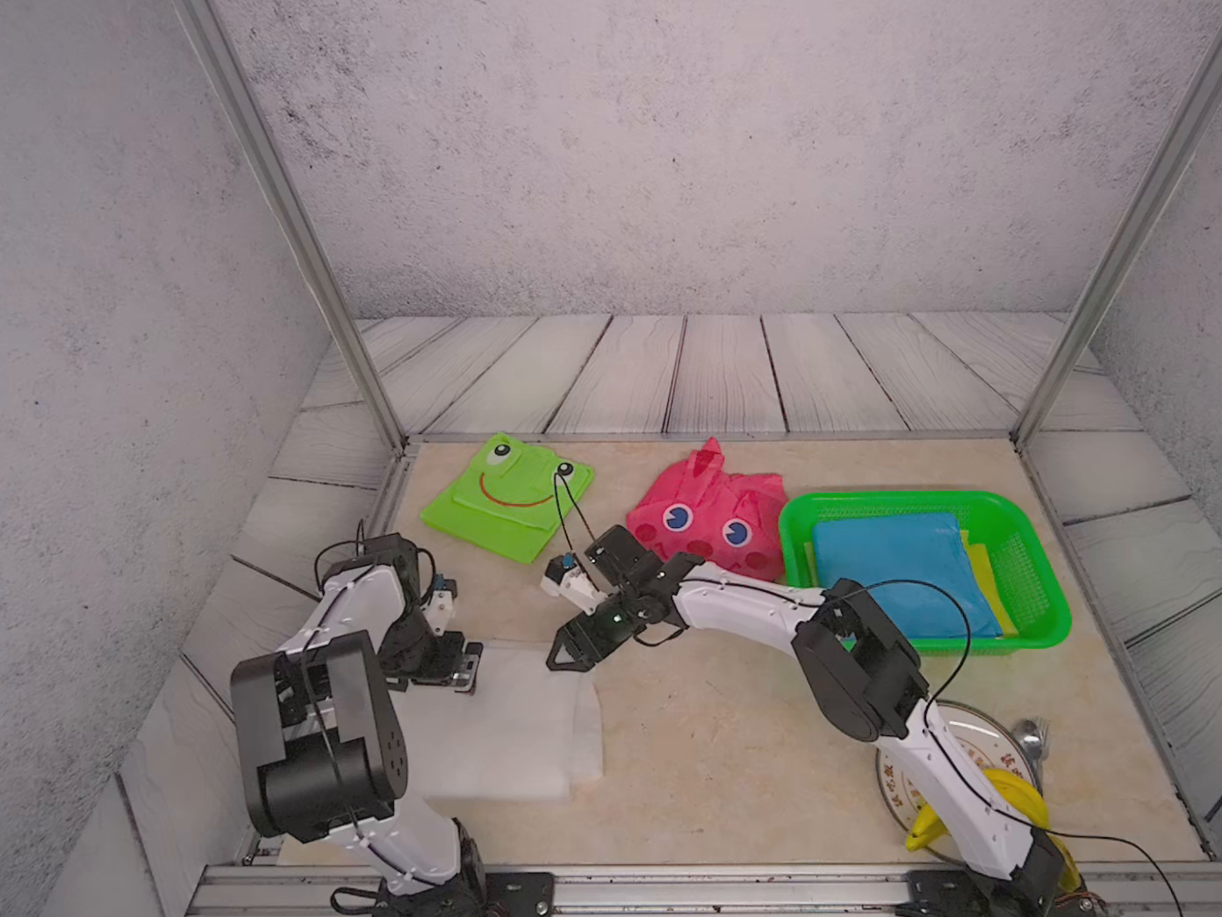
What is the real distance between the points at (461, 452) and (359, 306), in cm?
29.8
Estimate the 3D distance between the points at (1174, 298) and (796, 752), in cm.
79.6
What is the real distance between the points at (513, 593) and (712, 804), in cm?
43.2
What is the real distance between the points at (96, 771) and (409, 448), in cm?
72.0
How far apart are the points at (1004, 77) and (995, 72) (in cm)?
1.6
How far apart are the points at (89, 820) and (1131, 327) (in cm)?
139.3
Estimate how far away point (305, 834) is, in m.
0.475
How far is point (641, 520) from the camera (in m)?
1.089
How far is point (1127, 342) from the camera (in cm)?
98.7
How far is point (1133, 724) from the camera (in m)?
0.891
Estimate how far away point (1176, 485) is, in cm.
90.1
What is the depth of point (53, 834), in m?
0.585
